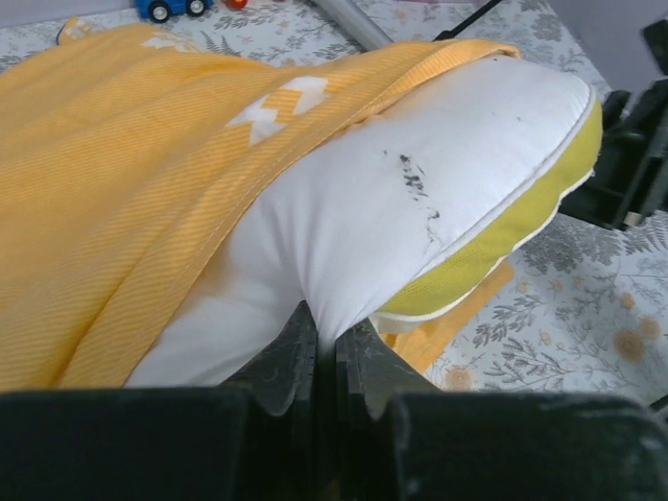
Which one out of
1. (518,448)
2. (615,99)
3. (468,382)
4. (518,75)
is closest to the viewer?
(518,448)

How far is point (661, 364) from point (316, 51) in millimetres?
580

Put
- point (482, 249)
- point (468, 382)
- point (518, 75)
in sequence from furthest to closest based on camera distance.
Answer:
1. point (468, 382)
2. point (518, 75)
3. point (482, 249)

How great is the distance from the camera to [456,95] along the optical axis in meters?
0.17

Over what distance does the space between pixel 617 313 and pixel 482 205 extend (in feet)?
1.61

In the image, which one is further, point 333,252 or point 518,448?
point 333,252

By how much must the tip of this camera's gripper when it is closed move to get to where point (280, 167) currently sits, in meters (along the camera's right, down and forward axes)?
(-0.019, -0.050, 0.010)

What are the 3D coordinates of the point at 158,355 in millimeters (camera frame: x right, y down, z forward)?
(-60, 36, 153)

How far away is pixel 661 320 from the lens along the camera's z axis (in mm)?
534

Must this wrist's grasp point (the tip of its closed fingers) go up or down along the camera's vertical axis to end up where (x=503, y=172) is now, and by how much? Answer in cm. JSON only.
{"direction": "up", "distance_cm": 4.7}

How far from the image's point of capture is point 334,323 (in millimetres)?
117

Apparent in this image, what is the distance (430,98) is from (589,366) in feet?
1.48

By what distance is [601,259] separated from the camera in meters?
0.55

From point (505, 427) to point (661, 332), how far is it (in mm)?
633

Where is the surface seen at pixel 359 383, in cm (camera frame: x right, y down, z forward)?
(0.5, 2.4, 8.0)

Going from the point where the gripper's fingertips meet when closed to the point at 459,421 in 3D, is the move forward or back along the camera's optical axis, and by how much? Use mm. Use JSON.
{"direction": "back", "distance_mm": 118}

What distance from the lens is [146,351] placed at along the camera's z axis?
0.15 metres

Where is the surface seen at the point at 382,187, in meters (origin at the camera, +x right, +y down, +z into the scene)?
(0.015, -0.020, 0.143)

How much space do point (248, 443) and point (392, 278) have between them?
0.296ft

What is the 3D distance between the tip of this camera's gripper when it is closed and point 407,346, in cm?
32.1

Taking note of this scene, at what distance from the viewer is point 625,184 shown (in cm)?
30.3

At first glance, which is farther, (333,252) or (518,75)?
(518,75)

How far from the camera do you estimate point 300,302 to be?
0.14 m

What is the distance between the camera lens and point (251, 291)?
151 mm

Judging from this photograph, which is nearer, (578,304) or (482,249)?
(482,249)

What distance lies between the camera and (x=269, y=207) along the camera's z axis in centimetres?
15.0
